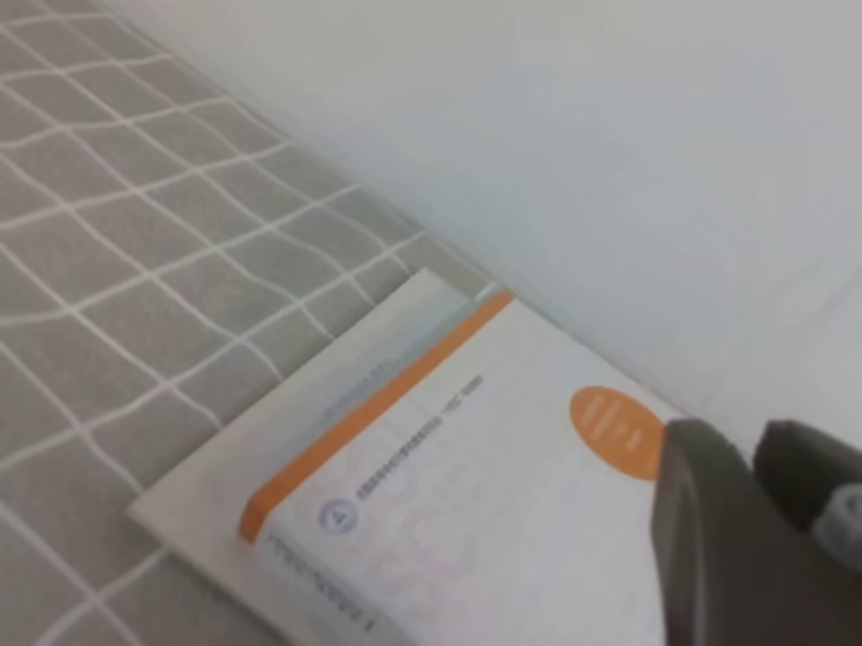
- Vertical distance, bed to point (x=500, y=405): 0.017 meters.
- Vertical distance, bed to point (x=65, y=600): 0.000 meters.
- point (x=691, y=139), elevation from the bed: 0.106 meters.
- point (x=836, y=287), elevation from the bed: 0.085 meters.
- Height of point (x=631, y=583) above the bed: 0.017 meters.
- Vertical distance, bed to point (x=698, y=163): 0.099 meters.
